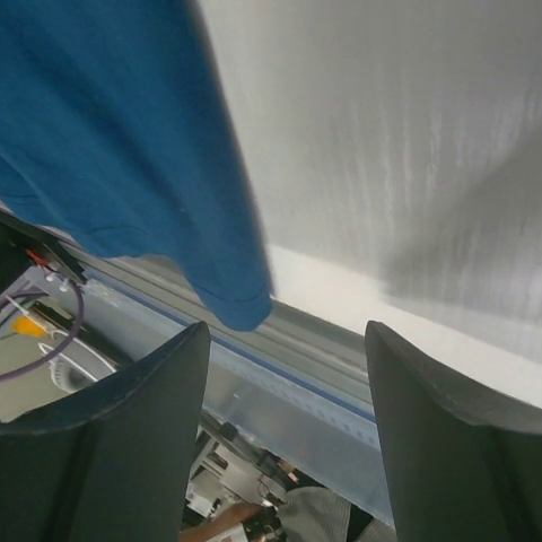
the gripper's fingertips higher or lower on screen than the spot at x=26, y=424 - higher
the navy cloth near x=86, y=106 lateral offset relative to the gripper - left 0.069m
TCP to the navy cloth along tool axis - 0.061m
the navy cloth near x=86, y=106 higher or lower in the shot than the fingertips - higher
